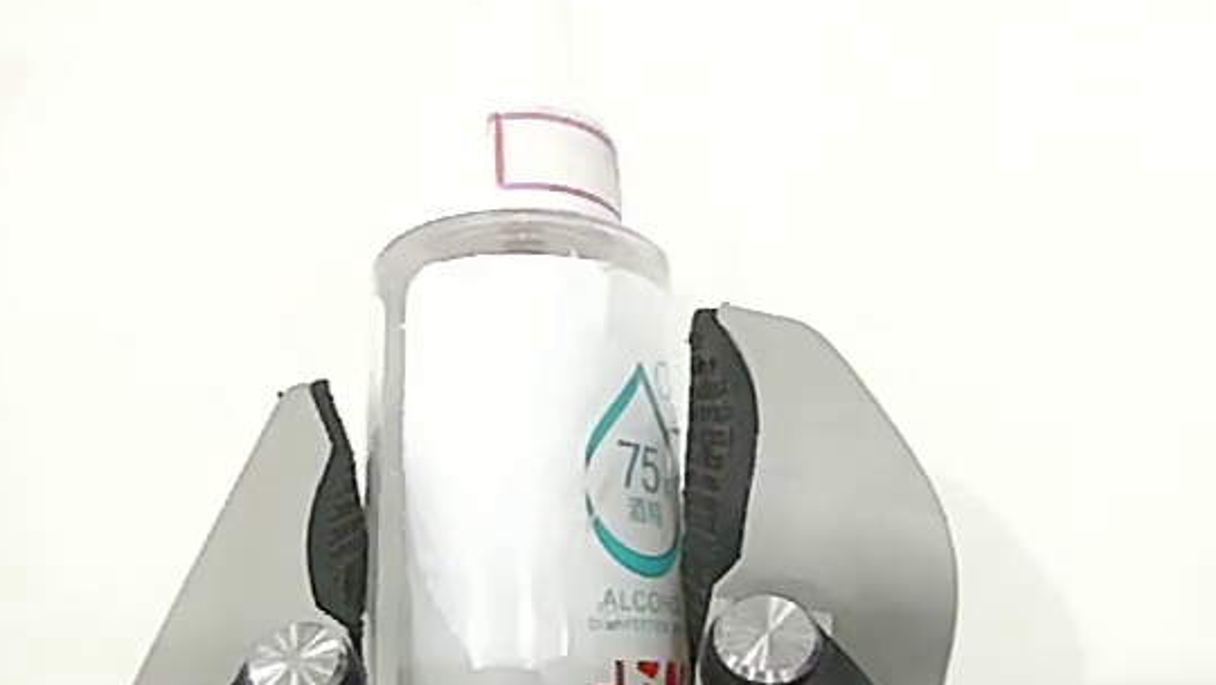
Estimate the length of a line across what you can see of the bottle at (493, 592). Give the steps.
Real span ≈ 3.0 cm
Edge pixels: (371, 594), (678, 590)
Span in pixels = √((678 − 371)² + (594 − 590)²) = 307 px
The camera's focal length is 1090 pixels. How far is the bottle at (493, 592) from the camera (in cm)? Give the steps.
Depth = focal length × real span ÷ span in pixels = 1090 × 3.0 ÷ 307 = 10.7 cm
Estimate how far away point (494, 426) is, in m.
0.102
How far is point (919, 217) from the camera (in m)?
0.169
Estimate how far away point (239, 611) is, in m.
0.095
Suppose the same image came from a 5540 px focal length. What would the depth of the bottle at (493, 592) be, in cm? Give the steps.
Depth = focal length × real span ÷ span in pixels = 5540 × 3.0 ÷ 307 = 54.1 cm
